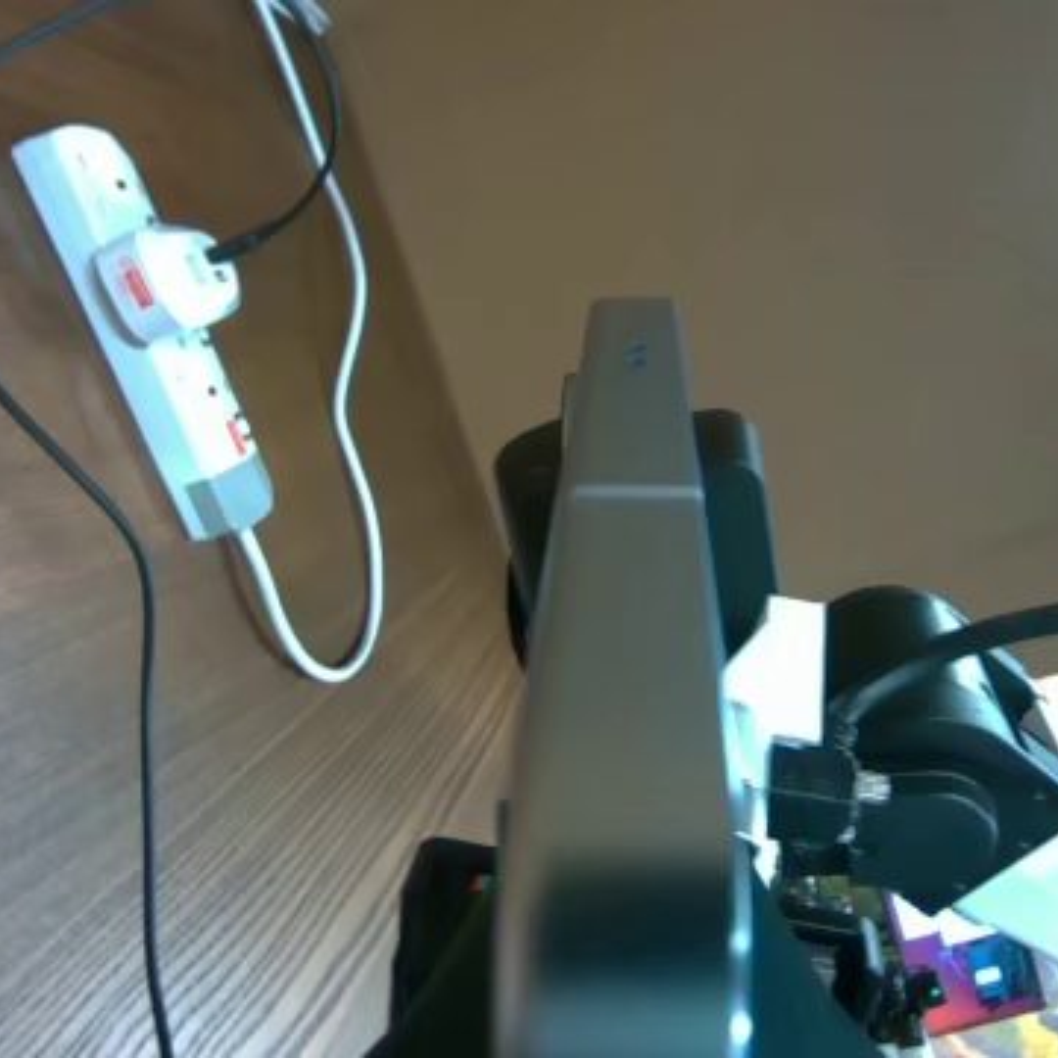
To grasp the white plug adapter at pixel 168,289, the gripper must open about 0.046 m.
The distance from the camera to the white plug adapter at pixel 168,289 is 0.429 m.
